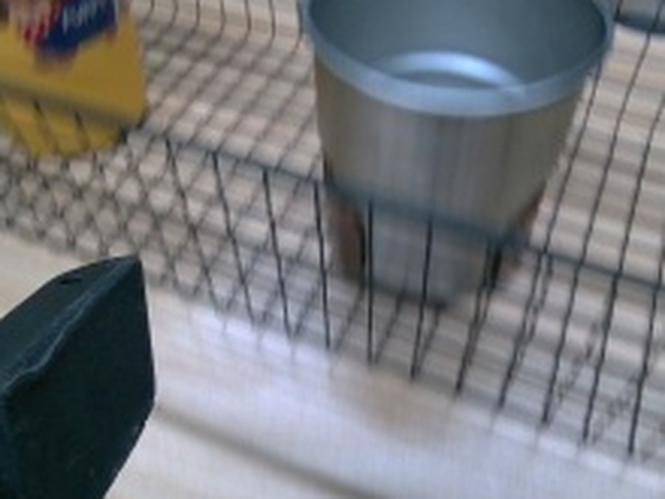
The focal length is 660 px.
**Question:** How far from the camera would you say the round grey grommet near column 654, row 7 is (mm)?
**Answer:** 316 millimeters, roughly.

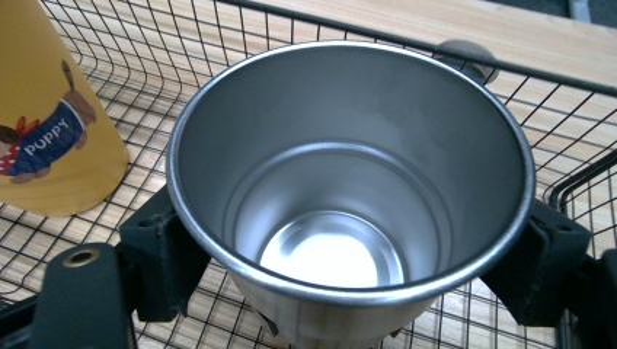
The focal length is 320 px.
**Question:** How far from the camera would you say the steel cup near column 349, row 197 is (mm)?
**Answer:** 118 millimeters, roughly.

